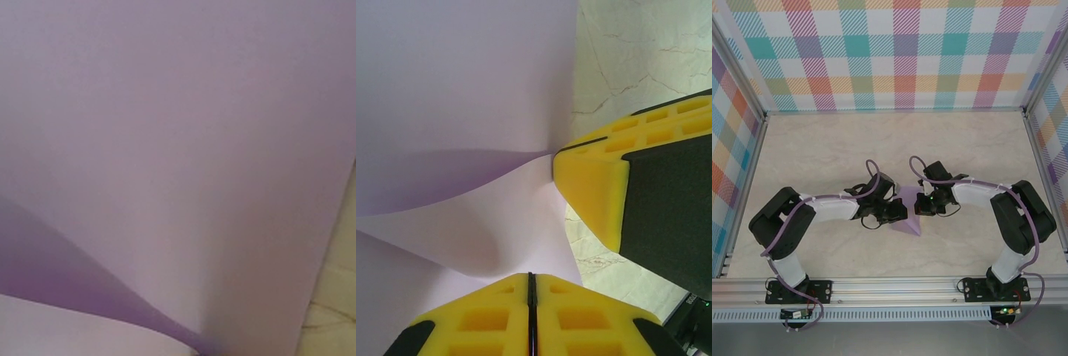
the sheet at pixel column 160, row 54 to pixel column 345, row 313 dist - 5 cm
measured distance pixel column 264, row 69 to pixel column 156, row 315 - 5 cm
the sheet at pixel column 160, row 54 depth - 8 cm
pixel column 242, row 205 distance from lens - 9 cm
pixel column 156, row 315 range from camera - 10 cm
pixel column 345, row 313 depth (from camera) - 8 cm
